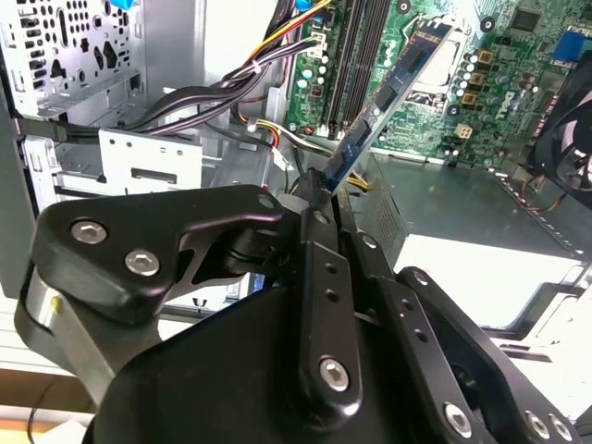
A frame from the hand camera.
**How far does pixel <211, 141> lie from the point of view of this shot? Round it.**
Pixel <211, 141> sits about 12 in away.

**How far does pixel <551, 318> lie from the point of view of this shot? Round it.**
Pixel <551, 318> sits about 11 in away.

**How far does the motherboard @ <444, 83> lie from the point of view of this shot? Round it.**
The motherboard @ <444, 83> sits about 13 in away.

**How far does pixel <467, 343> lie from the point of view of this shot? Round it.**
Pixel <467, 343> sits about 4 in away.

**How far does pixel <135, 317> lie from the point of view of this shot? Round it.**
Pixel <135, 317> sits about 3 in away.

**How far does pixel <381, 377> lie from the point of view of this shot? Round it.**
Pixel <381, 377> sits about 3 in away.

